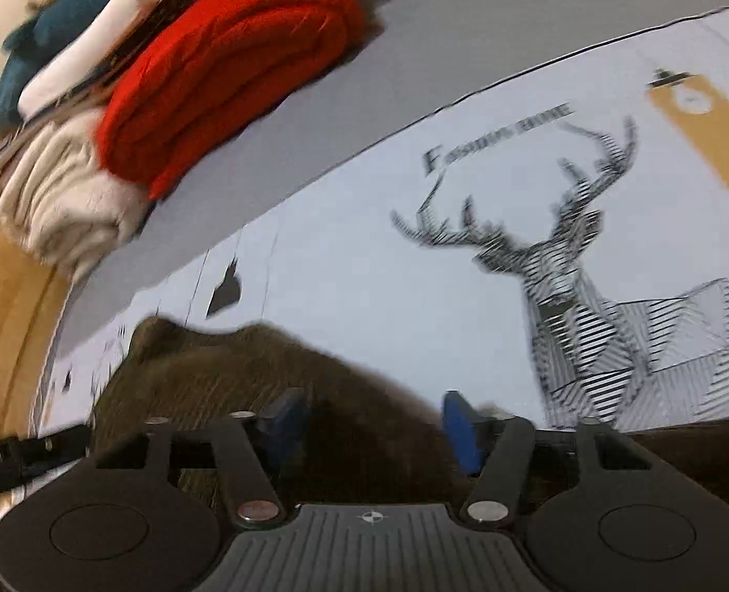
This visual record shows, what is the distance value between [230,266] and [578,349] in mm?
343

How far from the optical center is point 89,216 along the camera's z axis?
69.2 centimetres

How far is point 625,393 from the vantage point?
0.462ft

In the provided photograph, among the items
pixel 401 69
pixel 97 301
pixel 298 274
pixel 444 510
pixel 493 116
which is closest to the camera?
pixel 444 510

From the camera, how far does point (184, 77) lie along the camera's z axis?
0.494 metres

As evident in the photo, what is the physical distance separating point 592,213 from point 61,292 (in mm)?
1331

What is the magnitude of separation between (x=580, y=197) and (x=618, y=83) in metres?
0.121

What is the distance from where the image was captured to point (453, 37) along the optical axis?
38.0cm

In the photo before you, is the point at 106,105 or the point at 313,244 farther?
the point at 106,105

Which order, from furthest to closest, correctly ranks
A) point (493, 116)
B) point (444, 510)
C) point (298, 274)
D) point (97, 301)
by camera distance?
point (97, 301), point (298, 274), point (493, 116), point (444, 510)

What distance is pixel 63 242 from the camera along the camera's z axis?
81.5 centimetres

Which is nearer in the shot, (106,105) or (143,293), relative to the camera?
(143,293)

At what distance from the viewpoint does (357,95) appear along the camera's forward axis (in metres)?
0.430

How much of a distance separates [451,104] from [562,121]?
11.3 cm

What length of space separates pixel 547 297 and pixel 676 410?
0.089 meters

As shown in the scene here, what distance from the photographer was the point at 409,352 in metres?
0.221

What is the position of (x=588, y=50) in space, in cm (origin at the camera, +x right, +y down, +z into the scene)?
(19.1, -21.5, 24.7)

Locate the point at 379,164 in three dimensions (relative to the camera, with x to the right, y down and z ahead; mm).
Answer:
(13, -114, 327)

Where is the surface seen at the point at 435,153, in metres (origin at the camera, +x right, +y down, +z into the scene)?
(0.055, -0.113, 0.292)

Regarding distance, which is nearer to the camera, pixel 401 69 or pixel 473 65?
pixel 473 65

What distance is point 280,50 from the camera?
487mm

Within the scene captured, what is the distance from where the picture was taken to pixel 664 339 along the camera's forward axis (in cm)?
13.8

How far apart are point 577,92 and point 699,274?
172 mm
